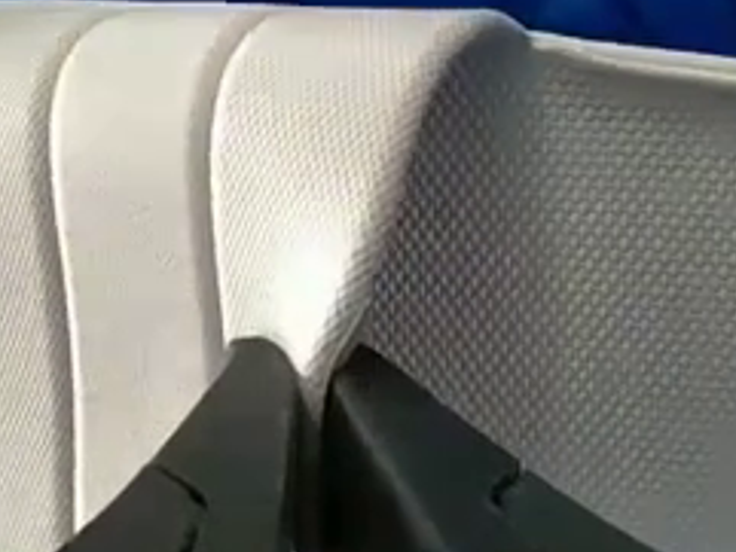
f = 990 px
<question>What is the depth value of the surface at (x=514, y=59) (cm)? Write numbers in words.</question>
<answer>Twelve centimetres</answer>
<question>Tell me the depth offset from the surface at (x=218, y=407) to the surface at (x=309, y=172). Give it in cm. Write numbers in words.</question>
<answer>Three centimetres</answer>
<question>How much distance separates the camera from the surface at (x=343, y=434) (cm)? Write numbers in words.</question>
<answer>Nine centimetres</answer>
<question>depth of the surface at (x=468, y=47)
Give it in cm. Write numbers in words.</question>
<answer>Twelve centimetres</answer>
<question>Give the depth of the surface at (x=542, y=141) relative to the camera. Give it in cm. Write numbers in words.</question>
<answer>Twelve centimetres</answer>
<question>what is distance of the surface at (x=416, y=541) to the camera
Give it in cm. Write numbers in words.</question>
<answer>Seven centimetres</answer>
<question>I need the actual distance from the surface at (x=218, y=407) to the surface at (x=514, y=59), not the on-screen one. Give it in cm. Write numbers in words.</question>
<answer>Six centimetres</answer>
